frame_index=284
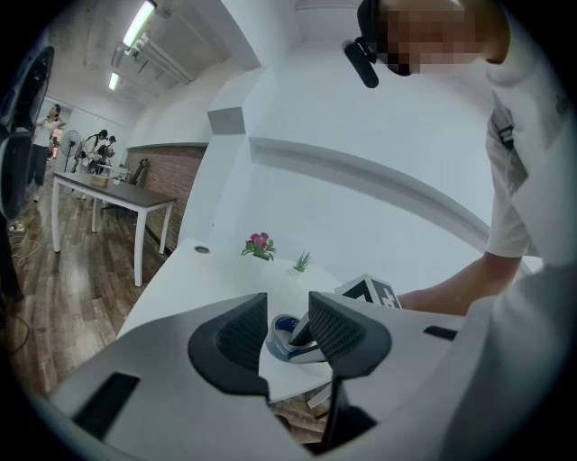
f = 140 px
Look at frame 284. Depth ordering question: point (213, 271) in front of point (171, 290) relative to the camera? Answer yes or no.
no
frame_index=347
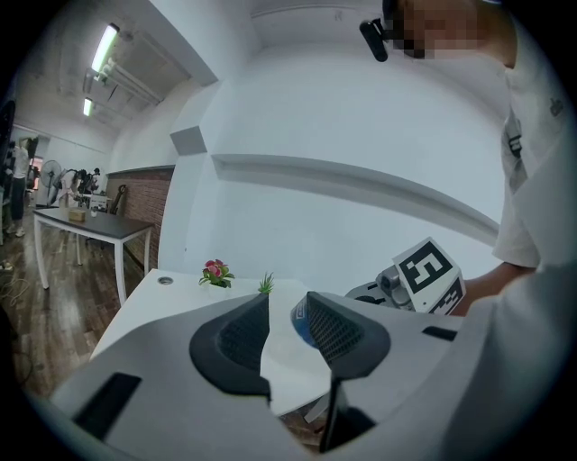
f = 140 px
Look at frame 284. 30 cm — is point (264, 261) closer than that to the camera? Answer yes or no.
no
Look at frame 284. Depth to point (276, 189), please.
around 100.4 cm
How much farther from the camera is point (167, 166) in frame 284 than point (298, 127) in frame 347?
80.9 cm
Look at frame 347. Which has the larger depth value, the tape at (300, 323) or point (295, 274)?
point (295, 274)
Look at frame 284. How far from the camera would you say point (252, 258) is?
around 49.8 cm
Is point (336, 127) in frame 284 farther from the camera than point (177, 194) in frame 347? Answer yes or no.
no
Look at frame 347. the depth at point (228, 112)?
around 85.6 cm
